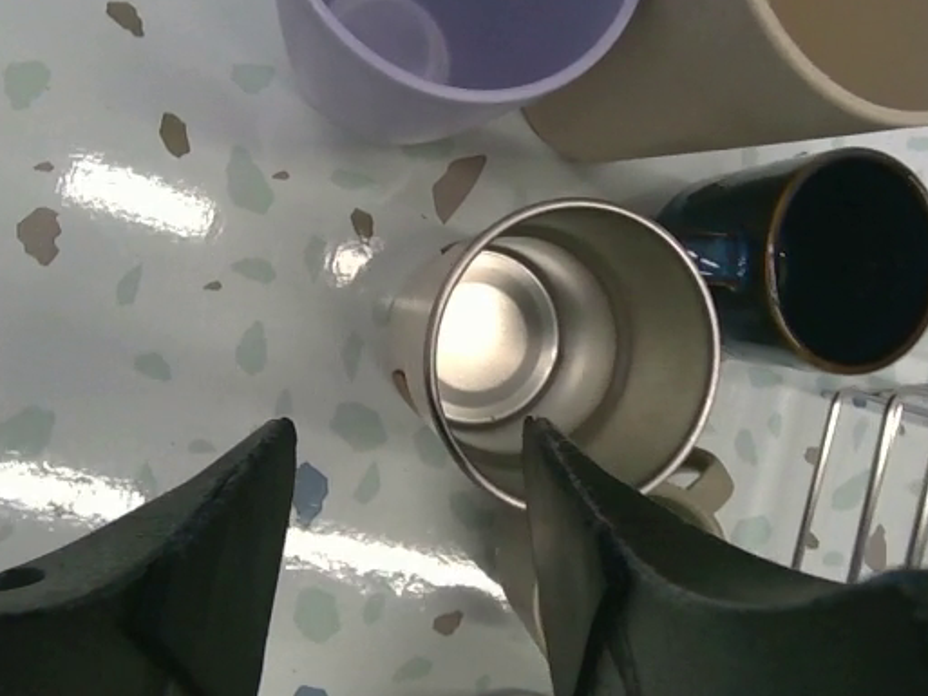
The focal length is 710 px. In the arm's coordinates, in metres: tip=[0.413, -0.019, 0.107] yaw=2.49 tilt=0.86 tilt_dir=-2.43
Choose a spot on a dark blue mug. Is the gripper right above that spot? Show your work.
Dark blue mug: pixel (818, 250)
Spot straight below the gripper: (354, 385)
Offset right in the image ≈ 0.145 m
Offset up in the image ≈ 0.046 m
Image right, in the arm's axes = (cos(yaw), sin(yaw)) = (cos(2.49), sin(2.49)) = (-0.795, 0.606)
Image up, in the arm's axes = (-sin(yaw), cos(yaw)) = (-0.606, -0.795)
Move = offset right * image right + offset up * image up = 0.145 * (-0.795, 0.606) + 0.046 * (-0.606, -0.795) = (-0.143, 0.051) m
Target = tip + move = (0.413, -0.019) + (-0.143, 0.051) = (0.270, 0.032) m
Distance to move = sqrt((-0.143)^2 + 0.051^2) = 0.152 m
Lined up (within 0.02 m)? 0.152 >= 0.02, so no
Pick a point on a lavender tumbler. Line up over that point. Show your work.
Lavender tumbler: pixel (444, 0)
Spot straight below the gripper: (354, 385)
Offset right in the image ≈ 0.025 m
Offset up in the image ≈ 0.126 m
Image right, in the arm's axes = (cos(yaw), sin(yaw)) = (cos(2.49), sin(2.49)) = (-0.795, 0.606)
Image up, in the arm's axes = (-sin(yaw), cos(yaw)) = (-0.606, -0.795)
Move = offset right * image right + offset up * image up = 0.025 * (-0.795, 0.606) + 0.126 * (-0.606, -0.795) = (-0.096, -0.085) m
Target = tip + move = (0.413, -0.019) + (-0.096, -0.085) = (0.317, -0.104) m
Distance to move = sqrt((-0.096)^2 + (-0.085)^2) = 0.128 m
Lined up already (within 0.02 m)? 0.128 >= 0.02, so no
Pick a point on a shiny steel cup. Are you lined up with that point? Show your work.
Shiny steel cup: pixel (568, 317)
Spot straight below the gripper: (354, 385)
Offset right in the image ≈ 0.072 m
Offset up in the image ≈ 0.023 m
Image right, in the arm's axes = (cos(yaw), sin(yaw)) = (cos(2.49), sin(2.49)) = (-0.795, 0.606)
Image up, in the arm's axes = (-sin(yaw), cos(yaw)) = (-0.606, -0.795)
Move = offset right * image right + offset up * image up = 0.072 * (-0.795, 0.606) + 0.023 * (-0.606, -0.795) = (-0.071, 0.025) m
Target = tip + move = (0.413, -0.019) + (-0.071, 0.025) = (0.342, 0.006) m
Distance to move = sqrt((-0.071)^2 + 0.025^2) = 0.075 m
Lined up (within 0.02 m)? 0.075 >= 0.02, so no
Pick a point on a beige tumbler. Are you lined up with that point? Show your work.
Beige tumbler: pixel (818, 6)
Spot straight below the gripper: (354, 385)
Offset right in the image ≈ 0.118 m
Offset up in the image ≈ 0.111 m
Image right, in the arm's axes = (cos(yaw), sin(yaw)) = (cos(2.49), sin(2.49)) = (-0.795, 0.606)
Image up, in the arm's axes = (-sin(yaw), cos(yaw)) = (-0.606, -0.795)
Move = offset right * image right + offset up * image up = 0.118 * (-0.795, 0.606) + 0.111 * (-0.606, -0.795) = (-0.161, -0.017) m
Target = tip + move = (0.413, -0.019) + (-0.161, -0.017) = (0.252, -0.036) m
Distance to move = sqrt((-0.161)^2 + (-0.017)^2) = 0.162 m
Lined up (within 0.02 m)? 0.162 >= 0.02, so no
